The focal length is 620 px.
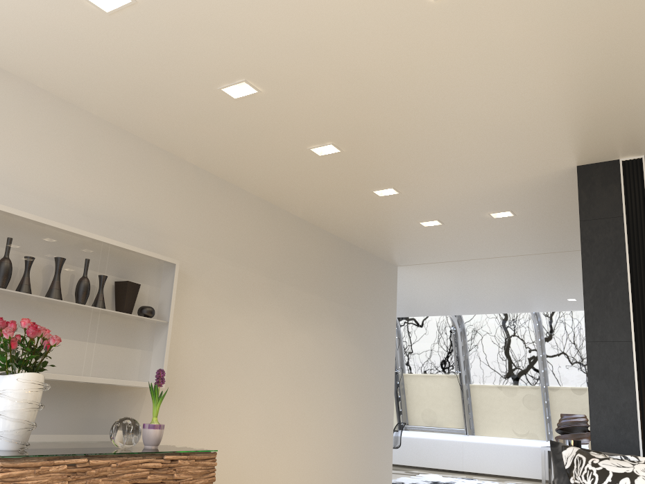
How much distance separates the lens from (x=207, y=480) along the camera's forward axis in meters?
3.71

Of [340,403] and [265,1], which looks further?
[340,403]

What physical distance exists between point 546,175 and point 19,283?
12.4 ft

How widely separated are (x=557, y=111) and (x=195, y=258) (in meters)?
2.86

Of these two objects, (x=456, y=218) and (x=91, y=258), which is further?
(x=456, y=218)

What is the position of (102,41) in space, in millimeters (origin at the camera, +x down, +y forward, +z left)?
(-1091, 3364, 1197)

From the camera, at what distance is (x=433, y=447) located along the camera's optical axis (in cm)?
1235

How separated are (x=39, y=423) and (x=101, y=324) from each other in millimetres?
677

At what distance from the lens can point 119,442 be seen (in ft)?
11.2

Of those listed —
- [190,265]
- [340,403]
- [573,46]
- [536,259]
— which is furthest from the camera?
[536,259]

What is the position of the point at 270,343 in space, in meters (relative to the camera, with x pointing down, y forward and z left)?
(0.93, 5.59, 0.48)

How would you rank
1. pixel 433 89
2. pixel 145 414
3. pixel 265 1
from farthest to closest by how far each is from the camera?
pixel 145 414
pixel 433 89
pixel 265 1

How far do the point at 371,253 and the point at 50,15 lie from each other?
16.0 ft

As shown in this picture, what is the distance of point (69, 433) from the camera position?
3826mm

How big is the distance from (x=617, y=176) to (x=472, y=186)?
43.9 inches

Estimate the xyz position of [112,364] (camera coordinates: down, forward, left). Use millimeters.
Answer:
(787, 3944, 1348)

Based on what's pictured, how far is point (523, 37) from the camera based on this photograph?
10.2ft

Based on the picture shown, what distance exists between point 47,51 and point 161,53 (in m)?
0.66

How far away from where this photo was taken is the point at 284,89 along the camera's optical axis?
3749 millimetres

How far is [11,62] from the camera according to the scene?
3.63 meters

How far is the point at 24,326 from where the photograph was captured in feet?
10.3

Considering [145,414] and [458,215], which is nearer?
[145,414]

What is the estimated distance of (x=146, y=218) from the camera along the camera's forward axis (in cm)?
453
